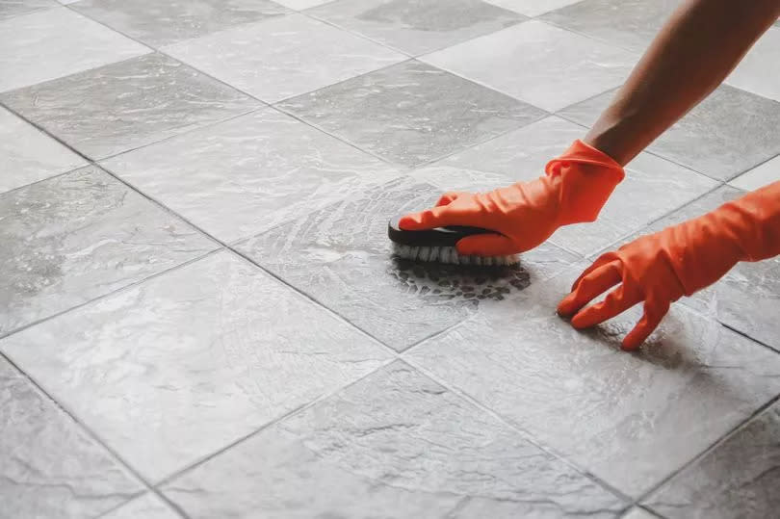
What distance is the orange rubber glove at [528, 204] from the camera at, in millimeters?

1630 mm

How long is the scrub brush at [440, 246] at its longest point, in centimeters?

13.8 cm

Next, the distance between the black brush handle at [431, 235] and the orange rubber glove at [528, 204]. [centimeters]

10.4 cm

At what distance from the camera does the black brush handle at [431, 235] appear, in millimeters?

1639 mm

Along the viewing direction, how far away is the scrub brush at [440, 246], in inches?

64.7 in

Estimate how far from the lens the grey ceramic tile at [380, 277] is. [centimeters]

162.8 cm

